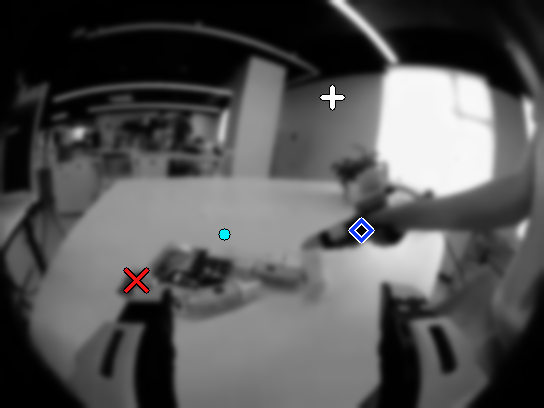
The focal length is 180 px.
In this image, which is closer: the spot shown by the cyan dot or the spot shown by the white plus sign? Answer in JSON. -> {"result": "spot shown by the cyan dot"}
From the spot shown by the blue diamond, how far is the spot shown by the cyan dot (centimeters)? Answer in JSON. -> {"result_cm": 32.6}
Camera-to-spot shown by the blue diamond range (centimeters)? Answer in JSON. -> {"result_cm": 28.4}
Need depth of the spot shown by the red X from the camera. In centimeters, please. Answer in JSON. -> {"result_cm": 21.5}
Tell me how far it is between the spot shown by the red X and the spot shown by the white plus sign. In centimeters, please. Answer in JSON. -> {"result_cm": 343.1}
